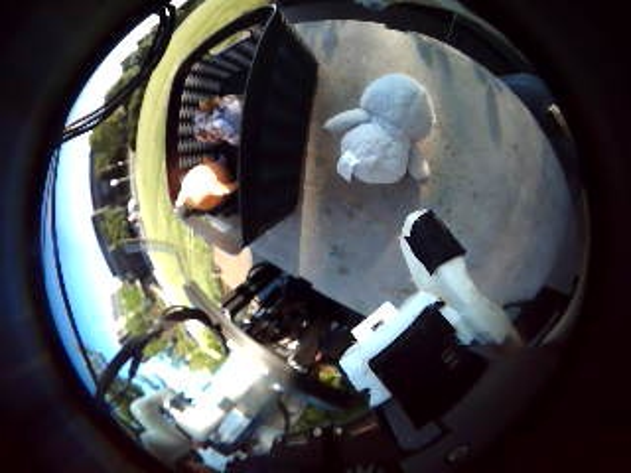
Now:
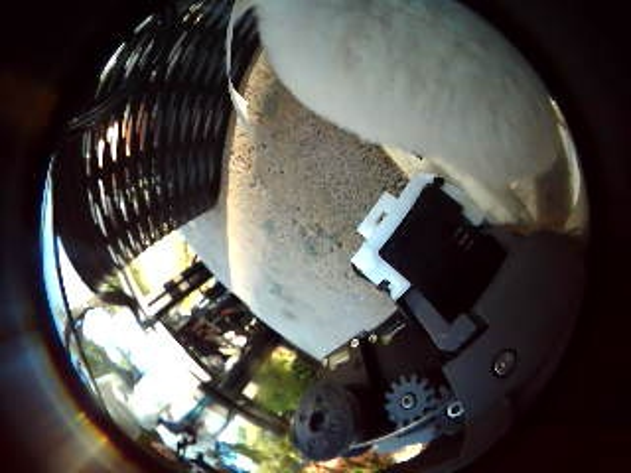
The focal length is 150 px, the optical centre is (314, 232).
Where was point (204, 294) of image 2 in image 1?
[260, 305]
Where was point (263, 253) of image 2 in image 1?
[326, 229]
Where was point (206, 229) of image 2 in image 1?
[282, 231]
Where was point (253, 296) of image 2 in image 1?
[317, 269]
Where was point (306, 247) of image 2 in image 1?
[348, 216]
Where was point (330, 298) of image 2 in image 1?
[365, 242]
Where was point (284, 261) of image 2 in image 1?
[338, 228]
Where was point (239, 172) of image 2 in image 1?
[310, 191]
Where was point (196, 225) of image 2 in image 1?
[272, 232]
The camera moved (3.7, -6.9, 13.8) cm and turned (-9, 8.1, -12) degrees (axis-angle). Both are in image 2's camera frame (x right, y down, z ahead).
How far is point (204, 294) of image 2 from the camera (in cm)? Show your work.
Same point in image 1: (260, 305)
Lens distortion: too large to triangulate
Depth ≈ 45.3 cm
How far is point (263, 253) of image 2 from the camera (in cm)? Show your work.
Same point in image 1: (326, 229)
Lens distortion: small
Corrected for the turn = (326, 229) rotated by (9, -8.1, 12) degrees = (308, 206)
Shift in y = 206 − 253 = -47 px
Pixels from centre = 206 − 232 = -26 px
Depth = (focal length × move down − pixels from centre × move ahead) ÷ shift = (150 × (-6.9) − (-26) × 13.8) ÷ (-47) = (-1035 − (-358.8)) ÷ (-47) = -676.2 ÷ (-47) = 14.4 cm
